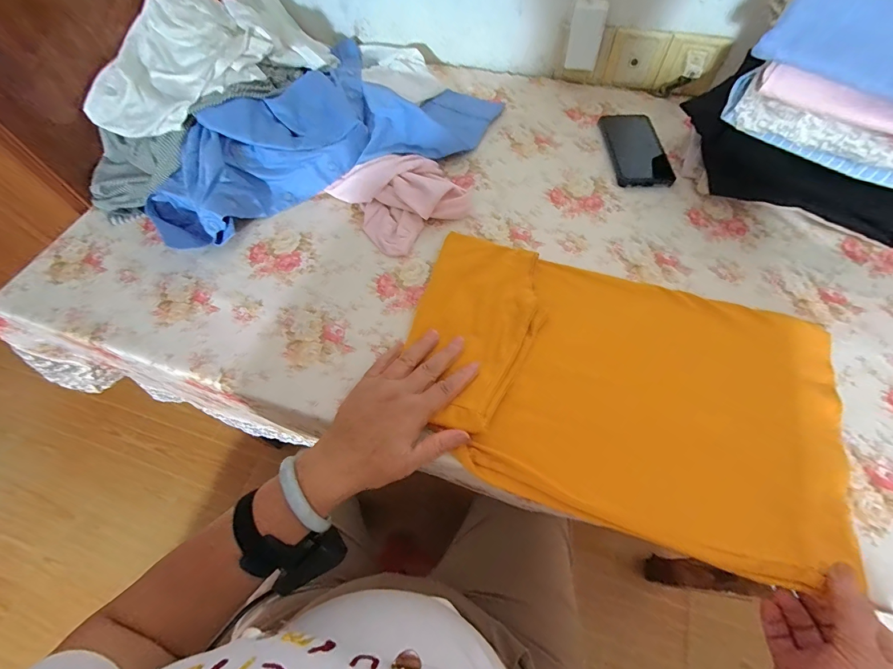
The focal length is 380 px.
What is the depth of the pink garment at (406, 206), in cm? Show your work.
Endpoints: (338, 179), (408, 253)
Real size ≈ 14.2 cm
Size in the image = √((408 − 338)² + (253 − 179)²) = 102 px
Distance = focal length × real size / size in the image = 380 × 14.2 / 102 = 52.9 cm
